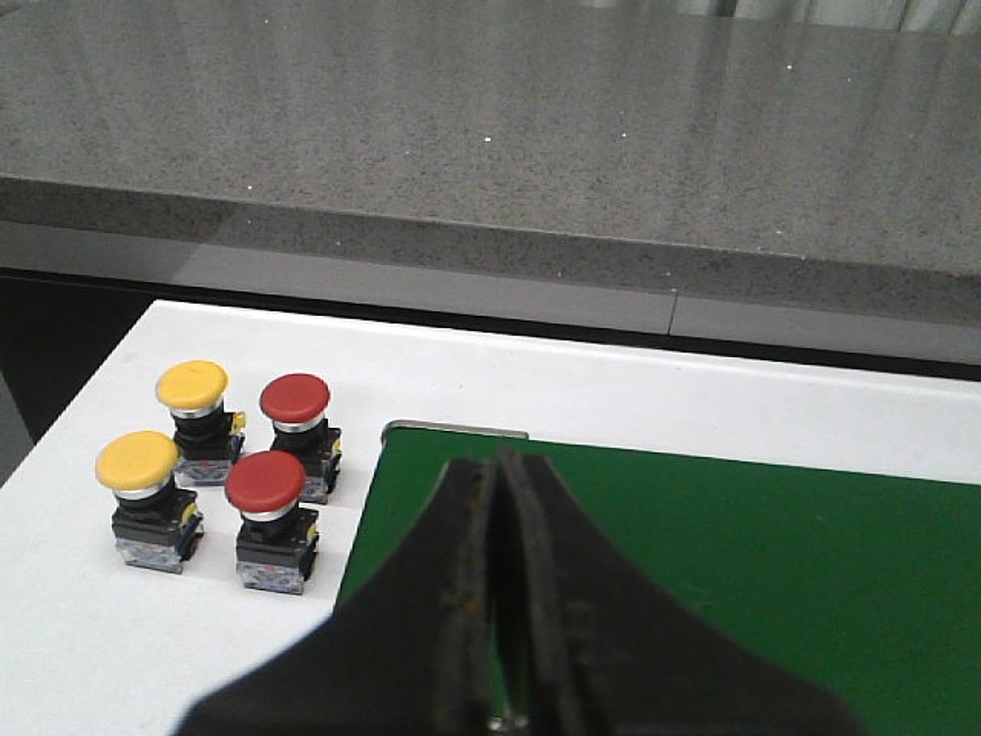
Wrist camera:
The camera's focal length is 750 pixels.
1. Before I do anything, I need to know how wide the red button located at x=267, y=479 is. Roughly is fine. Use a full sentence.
The estimated width of the red button located at x=267, y=479 is 0.04 meters.
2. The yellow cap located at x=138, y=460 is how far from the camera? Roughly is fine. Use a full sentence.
The distance between the lens and the yellow cap located at x=138, y=460 is 0.37 meters.
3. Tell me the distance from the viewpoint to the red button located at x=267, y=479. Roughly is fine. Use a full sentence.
The distance between the lens and the red button located at x=267, y=479 is 0.37 meters.
